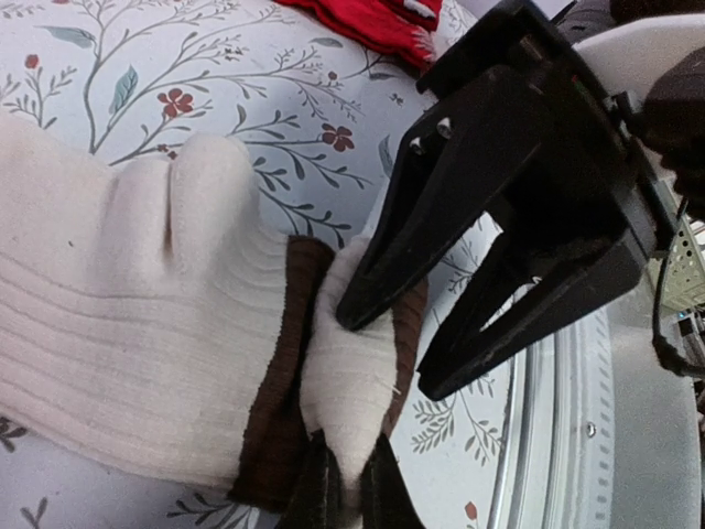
Q: Tell me how far into the scene the surface at 555,201 sits, measured from the camera. (in cm) Tell me briefly.
A: 10.6 cm.
Q: For my depth test, please say which of the surface at 349,290 and the surface at 396,93 is the farther object. Answer in a sentence.
A: That would be the surface at 396,93.
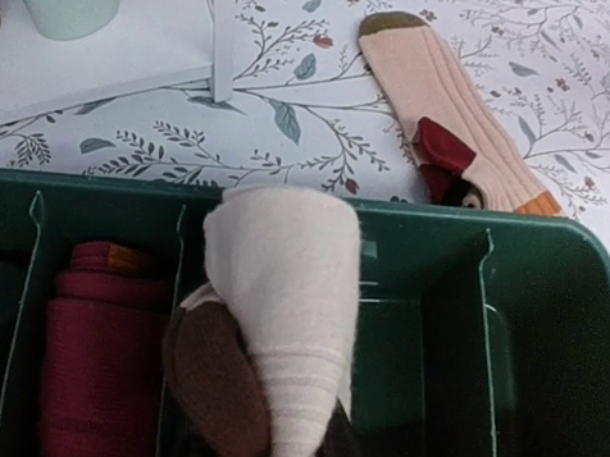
Q: Tell me how far into the scene the surface at 341,382 sits, measured from the camera. (in cm) Tell me briefly.
A: 8.8 cm.
Q: For my depth test, please say which of the surface at 412,234 and the surface at 422,321 is the farther object. Answer in a sentence.
A: That would be the surface at 422,321.
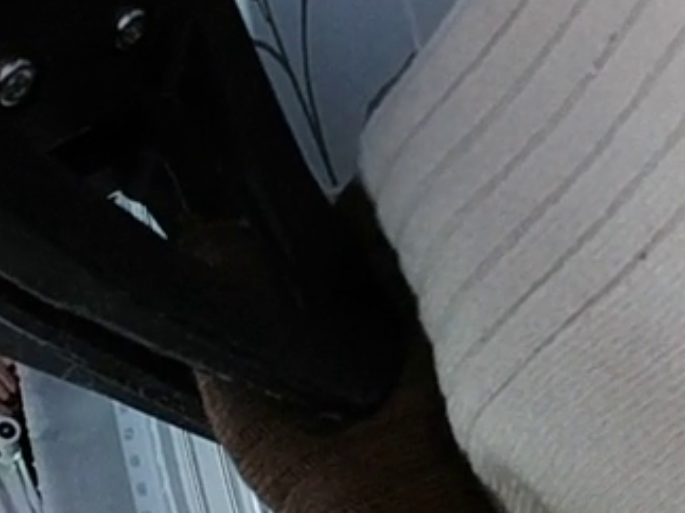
Q: Tell me how far into the scene the surface at 647,509 sits, measured from the camera. (in cm) Tell me briefly.
A: 7.3 cm.
Q: For my depth test, please say which of the surface at 268,18 and the surface at 616,274 is the farther object. Answer in a sentence.
A: That would be the surface at 268,18.
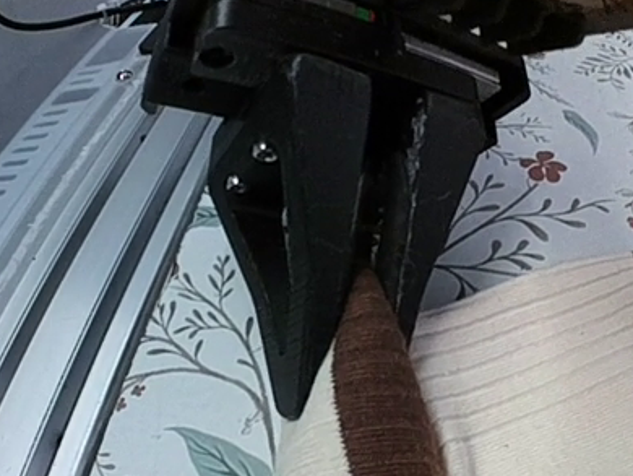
Q: Tell me how far into the scene the surface at 17,127 sits, measured from the camera. (in cm) Tell me briefly.
A: 28.1 cm.
Q: For my depth test, please say which of the surface at 93,265 and the surface at 549,306 is the farther object. Answer in a sentence.
A: That would be the surface at 93,265.
